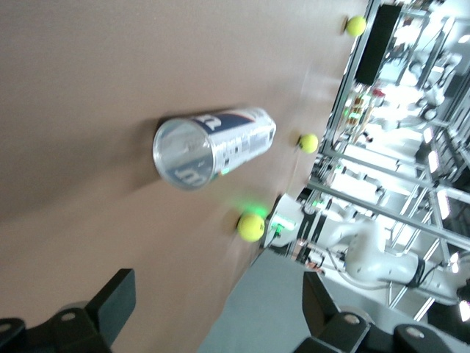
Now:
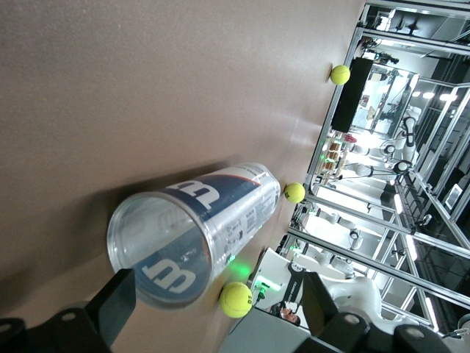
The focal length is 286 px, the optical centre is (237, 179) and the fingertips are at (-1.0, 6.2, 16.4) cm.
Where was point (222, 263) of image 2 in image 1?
[221, 165]
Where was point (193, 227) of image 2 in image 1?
[206, 149]
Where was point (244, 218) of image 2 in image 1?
[239, 140]
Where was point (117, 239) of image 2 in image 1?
[158, 151]
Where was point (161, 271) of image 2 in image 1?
[187, 175]
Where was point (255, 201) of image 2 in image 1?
[250, 133]
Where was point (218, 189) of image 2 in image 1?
[222, 121]
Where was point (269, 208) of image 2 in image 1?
[263, 140]
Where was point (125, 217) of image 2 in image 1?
[164, 137]
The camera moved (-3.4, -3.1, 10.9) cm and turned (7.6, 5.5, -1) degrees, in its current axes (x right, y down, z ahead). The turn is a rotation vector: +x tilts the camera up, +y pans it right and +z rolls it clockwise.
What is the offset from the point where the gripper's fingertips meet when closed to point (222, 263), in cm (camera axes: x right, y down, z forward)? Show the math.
In image 1: (221, 165)
Lens distortion: small
Corrected for the turn = (221, 165) rotated by (-7.6, -5.5, 1) degrees = (193, 203)
Shift in y = 203 - 263 = -60 px
Pixels from centre = 203 - 179 = 24 px
Depth = (focal length · move down - pixels from centre · move ahead) / shift = (286 · (-3.1) - 24 · 10.9) / (-60) = (-886.6 - 261.6) / (-60) = -1148.2 / (-60) = 19.1 cm
Right of the camera = (x - centre x) · depth / focal length = (222 - 237) · 19.1 / 286 = -1.0 cm
Down from the camera = (y - centre y) · depth / focal length = (263 - 179) · 19.1 / 286 = 5.6 cm
Offset = (right, down, depth) - fingertips = (-1.0, 5.6, 19.1) - (-1.0, 6.2, 16.4) = (0.0, -0.6, 2.7) cm
If I closed now, would that point be between the fingertips? no
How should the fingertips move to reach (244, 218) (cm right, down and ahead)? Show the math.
In image 1: (239, 140)
Lens distortion: small
Corrected for the turn = (239, 140) rotated by (-7.6, -5.5, 1) degrees = (212, 178)
Shift in y = 178 - 218 = -40 px
Pixels from centre = 178 - 179 = -1 px
Depth = (focal length · move down - pixels from centre · move ahead) / shift = (286 · (-3.1) - (-1) · 10.9) / (-40) = (-886.6 - (-10.9)) / (-40) = -875.7 / (-40) = 21.9 cm
Right of the camera = (x - centre x) · depth / focal length = (244 - 237) · 21.9 / 286 = 0.5 cm
Down from the camera = (y - centre y) · depth / focal length = (218 - 179) · 21.9 / 286 = 3.0 cm
Offset = (right, down, depth) - fingertips = (0.5, 3.0, 21.9) - (-1.0, 6.2, 16.4) = (1.5, -3.2, 5.5) cm
If I closed now, would that point be between the fingertips? no
